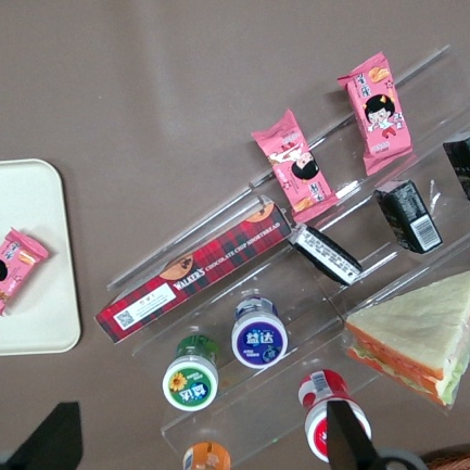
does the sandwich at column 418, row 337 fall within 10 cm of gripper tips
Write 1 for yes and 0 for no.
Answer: 0
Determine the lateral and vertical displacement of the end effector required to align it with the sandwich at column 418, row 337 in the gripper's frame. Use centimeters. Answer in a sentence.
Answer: The in-plane displacement from the gripper axis to the sandwich at column 418, row 337 amounts to 16.4 cm right and 3.6 cm down.
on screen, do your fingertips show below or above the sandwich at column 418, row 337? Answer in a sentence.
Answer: In the frame, the fingertips are below the sandwich at column 418, row 337.
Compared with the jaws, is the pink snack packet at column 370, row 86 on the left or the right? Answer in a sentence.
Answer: With respect to the fingers, the pink snack packet at column 370, row 86 is located on the right.
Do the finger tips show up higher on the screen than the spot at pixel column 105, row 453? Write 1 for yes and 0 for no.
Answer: 1.
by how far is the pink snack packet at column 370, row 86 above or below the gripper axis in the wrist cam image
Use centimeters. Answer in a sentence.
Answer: In the gripper frame, the vertical correction needed to align with the pink snack packet at column 370, row 86 is 20.7 cm up.
